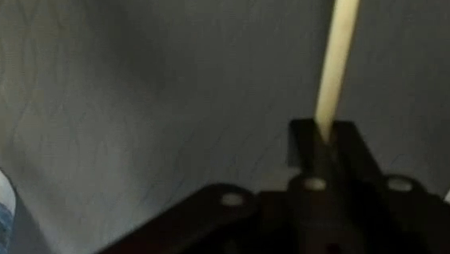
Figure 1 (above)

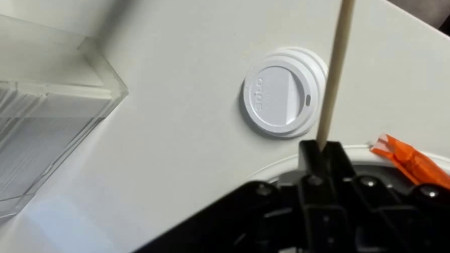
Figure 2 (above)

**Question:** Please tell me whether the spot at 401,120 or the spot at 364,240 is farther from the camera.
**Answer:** The spot at 401,120

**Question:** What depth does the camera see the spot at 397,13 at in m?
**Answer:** 0.347 metres

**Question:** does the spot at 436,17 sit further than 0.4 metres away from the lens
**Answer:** Yes

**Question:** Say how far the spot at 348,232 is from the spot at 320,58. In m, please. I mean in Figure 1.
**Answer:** 0.100 metres

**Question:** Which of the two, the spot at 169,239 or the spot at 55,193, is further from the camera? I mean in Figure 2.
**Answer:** The spot at 55,193

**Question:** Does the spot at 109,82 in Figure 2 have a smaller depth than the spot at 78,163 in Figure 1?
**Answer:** No

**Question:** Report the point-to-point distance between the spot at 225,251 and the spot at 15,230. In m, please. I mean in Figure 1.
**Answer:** 0.167 metres

